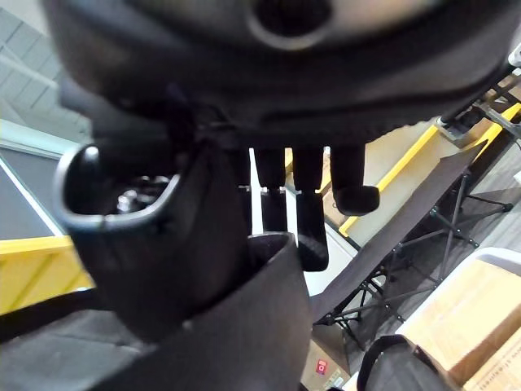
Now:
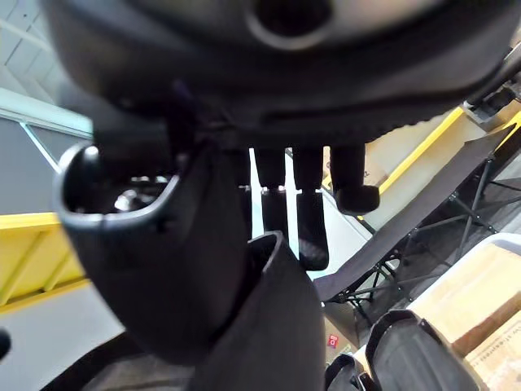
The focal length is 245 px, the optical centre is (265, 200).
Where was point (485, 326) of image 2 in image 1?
[482, 350]
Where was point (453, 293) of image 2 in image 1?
[445, 314]
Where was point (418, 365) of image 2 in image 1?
out of view
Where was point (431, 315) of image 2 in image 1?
[424, 340]
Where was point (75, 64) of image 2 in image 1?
on the gripper
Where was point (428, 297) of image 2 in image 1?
[419, 319]
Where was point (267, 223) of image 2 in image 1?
on the gripper
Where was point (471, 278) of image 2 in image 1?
[462, 296]
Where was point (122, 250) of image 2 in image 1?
on the gripper
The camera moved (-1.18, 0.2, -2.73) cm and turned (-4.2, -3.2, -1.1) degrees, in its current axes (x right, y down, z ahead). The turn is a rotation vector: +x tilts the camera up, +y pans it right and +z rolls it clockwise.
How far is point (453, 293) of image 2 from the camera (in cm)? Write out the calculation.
In image 1: (445, 314)
Lens distortion: small
Corrected for the turn = (445, 314) rotated by (4.2, 3.2, 1.1) degrees = (459, 301)
Shift in y = 301 − 293 = 8 px, too small to triangulate
Estimated depth ≈ 43.5 cm
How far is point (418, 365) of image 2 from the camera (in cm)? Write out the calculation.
In image 1: out of view, so can't triangulate
Estimated depth ≈ 33.7 cm
